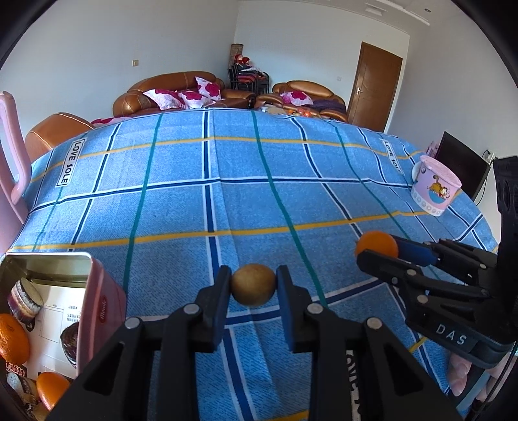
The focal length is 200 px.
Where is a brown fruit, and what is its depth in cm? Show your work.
Pixel: (253, 285)
Opposite edges: (253, 263), (253, 307)
Size in pixels = 307 − 263 = 44 px
Physical size ≈ 2.5 cm
Distance from the camera = focal length × physical size ÷ size in pixels = 200 × 2.5 ÷ 44 = 11.4 cm
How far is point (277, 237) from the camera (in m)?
0.184
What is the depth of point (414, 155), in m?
0.349
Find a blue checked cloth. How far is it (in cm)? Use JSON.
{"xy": [259, 194], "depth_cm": 22.2}
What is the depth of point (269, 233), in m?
0.186
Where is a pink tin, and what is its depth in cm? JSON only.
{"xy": [100, 311], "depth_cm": 8.2}
